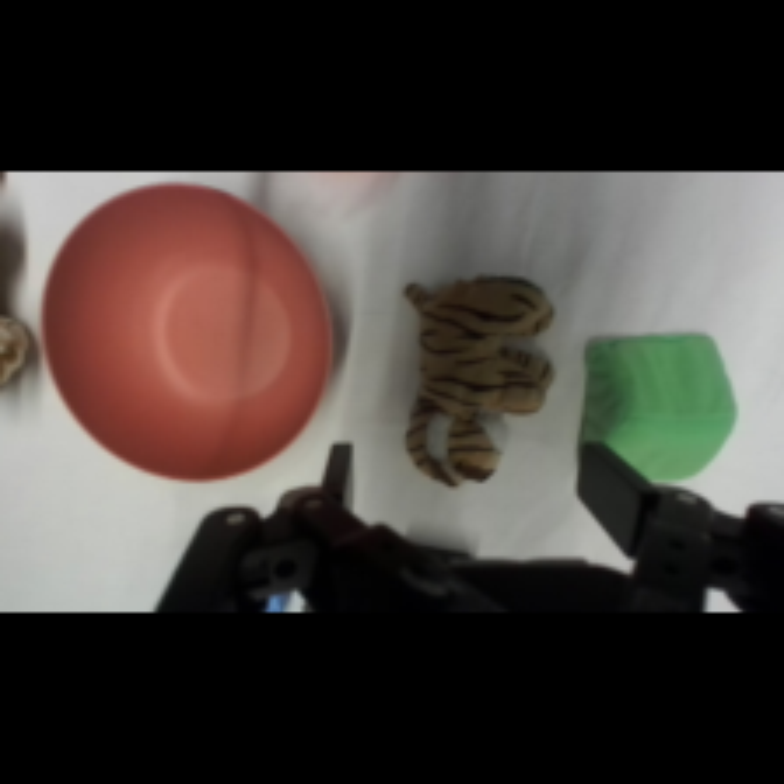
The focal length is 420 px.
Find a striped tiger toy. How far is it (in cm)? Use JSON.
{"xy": [477, 376], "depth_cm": 24.6}
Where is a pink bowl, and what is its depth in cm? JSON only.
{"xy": [187, 334], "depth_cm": 30.9}
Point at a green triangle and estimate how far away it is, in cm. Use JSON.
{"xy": [656, 404], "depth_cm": 25.9}
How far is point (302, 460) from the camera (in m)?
0.326
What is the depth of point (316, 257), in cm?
29.7
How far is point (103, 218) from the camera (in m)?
0.247
